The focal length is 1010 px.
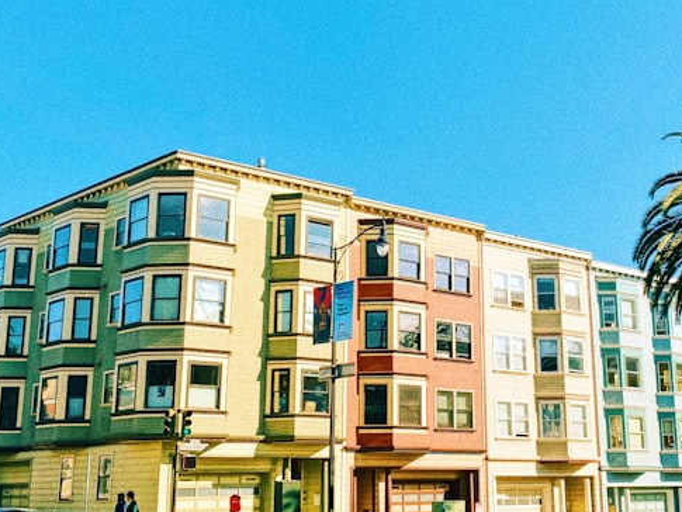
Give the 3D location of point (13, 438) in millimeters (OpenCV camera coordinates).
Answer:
(-15296, 8496, 50171)

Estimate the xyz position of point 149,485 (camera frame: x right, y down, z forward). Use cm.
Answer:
(-775, 938, 4334)

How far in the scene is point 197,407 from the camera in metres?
43.8

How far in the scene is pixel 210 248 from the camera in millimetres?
45353

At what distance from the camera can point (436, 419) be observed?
4985cm

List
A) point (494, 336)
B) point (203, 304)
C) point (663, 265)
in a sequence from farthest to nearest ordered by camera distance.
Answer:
point (494, 336) → point (203, 304) → point (663, 265)

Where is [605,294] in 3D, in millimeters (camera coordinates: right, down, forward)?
(15879, 2350, 60051)

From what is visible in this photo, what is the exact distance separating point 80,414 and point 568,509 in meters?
26.9

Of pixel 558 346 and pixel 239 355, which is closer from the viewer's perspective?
pixel 239 355

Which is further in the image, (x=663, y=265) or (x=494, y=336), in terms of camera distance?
(x=494, y=336)

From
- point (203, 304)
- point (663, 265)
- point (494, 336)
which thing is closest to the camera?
point (663, 265)

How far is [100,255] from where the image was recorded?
1932 inches

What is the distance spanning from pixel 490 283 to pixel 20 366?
24005 mm

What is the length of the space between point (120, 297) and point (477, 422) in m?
18.6

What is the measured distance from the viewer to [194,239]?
148 feet

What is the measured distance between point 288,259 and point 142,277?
642 cm

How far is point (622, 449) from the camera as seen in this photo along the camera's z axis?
2270 inches

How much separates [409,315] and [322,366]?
19.8ft

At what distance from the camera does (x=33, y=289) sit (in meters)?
52.4

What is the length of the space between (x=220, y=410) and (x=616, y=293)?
27.0m

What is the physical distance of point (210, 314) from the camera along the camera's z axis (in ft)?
148

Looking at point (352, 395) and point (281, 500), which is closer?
point (281, 500)

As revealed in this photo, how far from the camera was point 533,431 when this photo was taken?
179 ft
